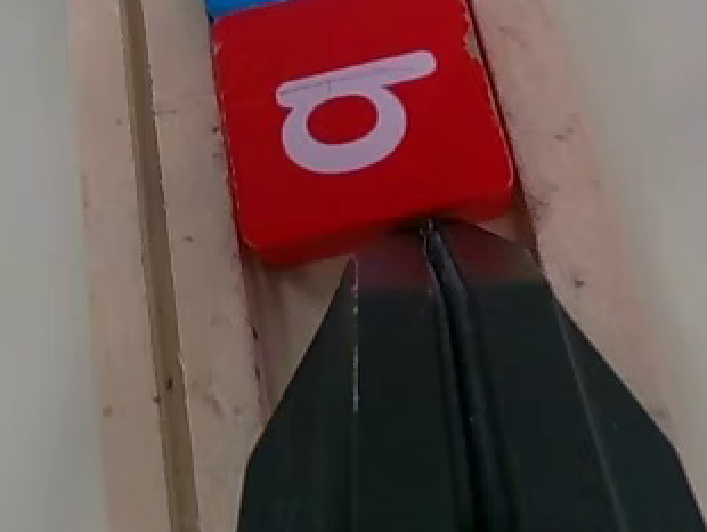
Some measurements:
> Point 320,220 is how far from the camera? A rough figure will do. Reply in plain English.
The z-distance from the camera to point 320,220 is 10 cm.
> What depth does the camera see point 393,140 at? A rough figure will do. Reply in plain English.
The depth of point 393,140 is 10 cm.
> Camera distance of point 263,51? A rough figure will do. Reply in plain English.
The camera sees point 263,51 at a depth of 10 cm.
